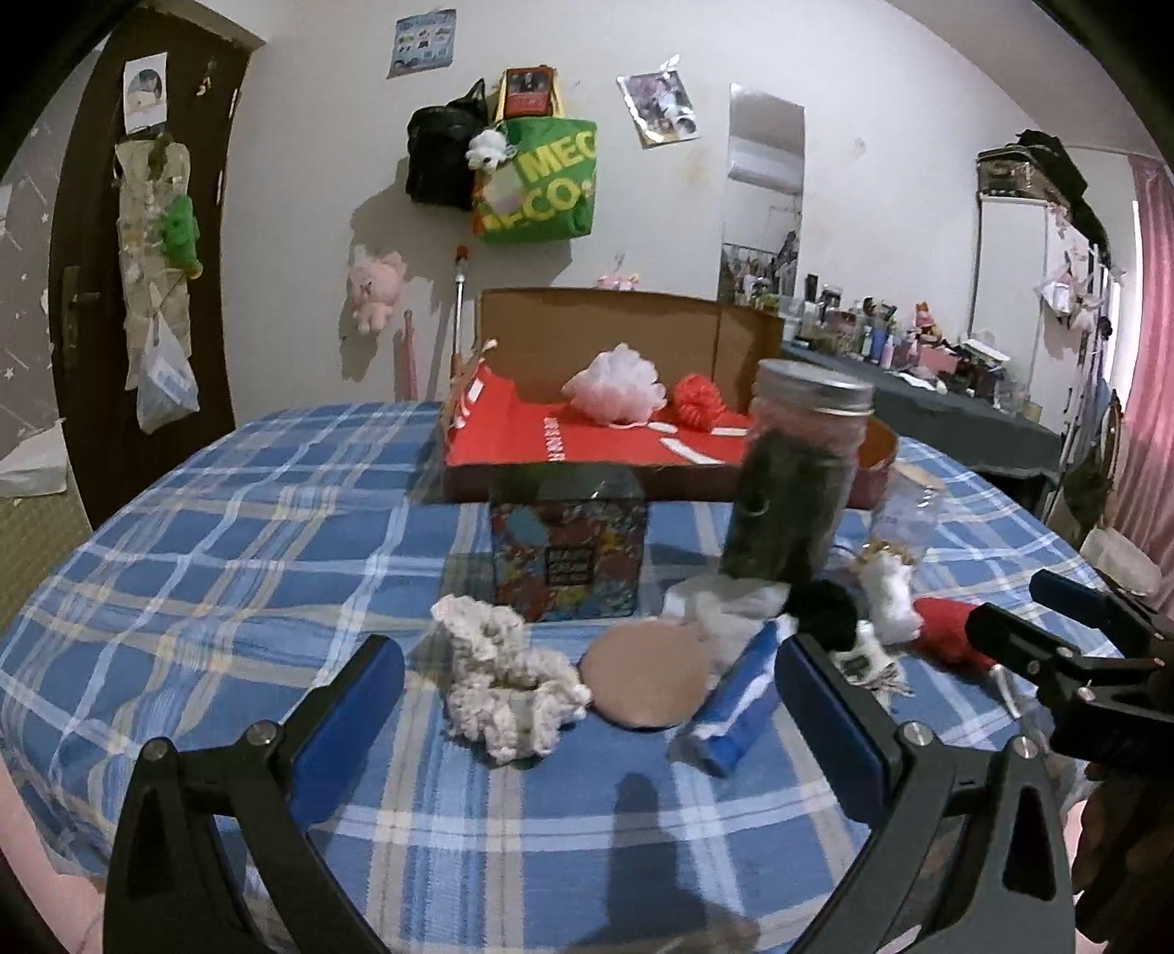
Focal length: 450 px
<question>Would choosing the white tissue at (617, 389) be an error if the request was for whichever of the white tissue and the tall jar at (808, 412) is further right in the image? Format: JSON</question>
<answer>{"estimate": "yes"}</answer>
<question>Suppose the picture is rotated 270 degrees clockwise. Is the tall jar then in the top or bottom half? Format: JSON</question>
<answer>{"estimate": "top"}</answer>
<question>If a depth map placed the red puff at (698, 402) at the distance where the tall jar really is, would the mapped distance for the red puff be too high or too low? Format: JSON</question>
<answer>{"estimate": "too low"}</answer>
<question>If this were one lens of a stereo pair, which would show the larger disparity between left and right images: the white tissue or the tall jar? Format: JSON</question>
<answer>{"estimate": "the tall jar"}</answer>
